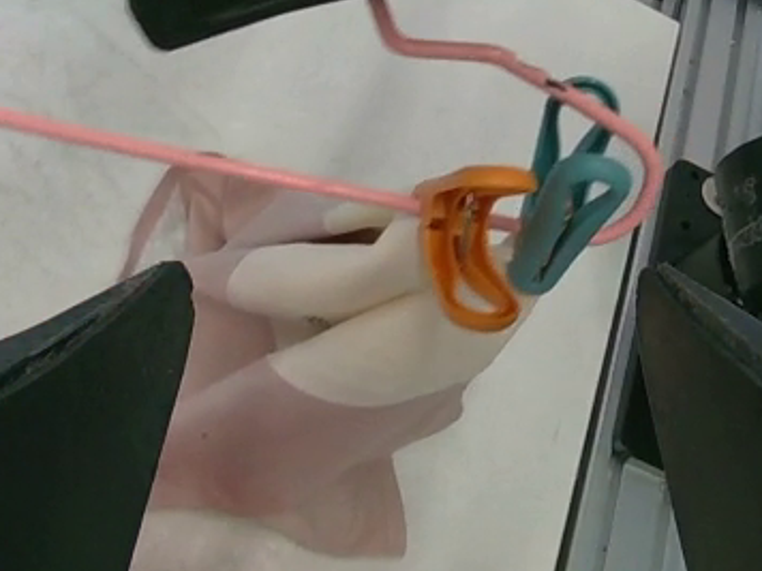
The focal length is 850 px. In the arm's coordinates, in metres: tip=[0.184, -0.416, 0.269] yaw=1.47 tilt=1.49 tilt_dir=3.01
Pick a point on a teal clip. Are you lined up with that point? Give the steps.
Teal clip: pixel (566, 212)
Going straight down, the gripper lands at: (239, 547)
Gap right in the image ≈ 0.038 m
Gap up in the image ≈ 0.031 m
Image right, in the arm's axes = (cos(yaw), sin(yaw)) = (cos(1.47), sin(1.47)) = (0.101, 0.995)
Image up, in the arm's axes = (-sin(yaw), cos(yaw)) = (-0.995, 0.101)
Move = gap right * image right + gap up * image up = 0.038 * (0.101, 0.995) + 0.031 * (-0.995, 0.101) = (-0.027, 0.041) m
Goal = tip + move = (0.184, -0.416) + (-0.027, 0.041) = (0.157, -0.375) m
Length of the move = sqrt((-0.027)^2 + 0.041^2) = 0.049 m
Lined up (within 0.02 m)? 0.049 >= 0.02, so no
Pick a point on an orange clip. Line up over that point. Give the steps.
Orange clip: pixel (461, 197)
Going straight down, the gripper lands at: (239, 547)
Gap right in the image ≈ 0.015 m
Gap up in the image ≈ 0.032 m
Image right, in the arm's axes = (cos(yaw), sin(yaw)) = (cos(1.47), sin(1.47)) = (0.101, 0.995)
Image up, in the arm's axes = (-sin(yaw), cos(yaw)) = (-0.995, 0.101)
Move = gap right * image right + gap up * image up = 0.015 * (0.101, 0.995) + 0.032 * (-0.995, 0.101) = (-0.030, 0.018) m
Goal = tip + move = (0.184, -0.416) + (-0.030, 0.018) = (0.154, -0.398) m
Length of the move = sqrt((-0.030)^2 + 0.018^2) = 0.035 m
Lined up before moving (within 0.02 m)? 0.035 >= 0.02, so no
